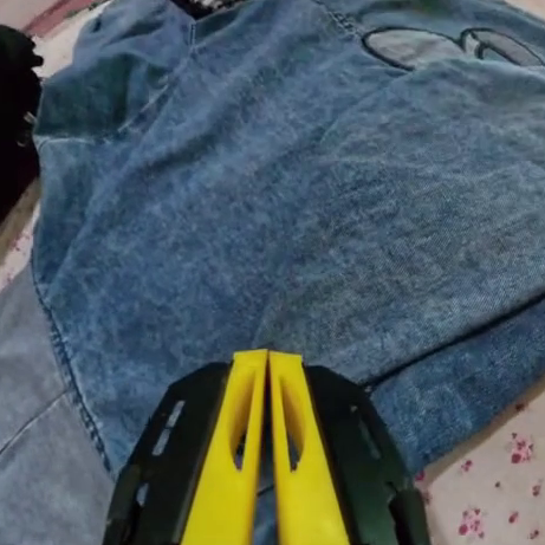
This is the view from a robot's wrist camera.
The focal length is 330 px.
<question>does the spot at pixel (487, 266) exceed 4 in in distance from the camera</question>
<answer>Yes.</answer>
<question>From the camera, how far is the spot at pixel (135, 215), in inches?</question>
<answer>10.7 in.</answer>
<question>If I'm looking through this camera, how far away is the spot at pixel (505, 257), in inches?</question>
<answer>6.8 in.</answer>
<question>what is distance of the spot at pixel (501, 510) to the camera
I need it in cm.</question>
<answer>13.7 cm.</answer>
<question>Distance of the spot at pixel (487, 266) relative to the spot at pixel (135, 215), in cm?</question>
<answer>26.2 cm.</answer>
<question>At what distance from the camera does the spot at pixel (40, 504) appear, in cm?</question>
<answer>18.0 cm.</answer>
